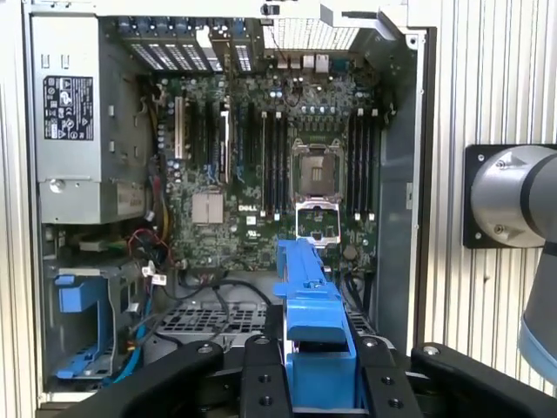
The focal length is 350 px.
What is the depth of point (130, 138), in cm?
43.1
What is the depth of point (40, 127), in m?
0.354
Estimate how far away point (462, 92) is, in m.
0.523
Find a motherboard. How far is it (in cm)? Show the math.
Location: (270, 154)
Opposite edges: (164, 165), (377, 165)
Size in pixels = 377 - 164 = 213 px
Real size ≈ 31.2 cm
Distance = focal length * real size / size in pixels = 350 * 31.2 / 213 = 51.3 cm
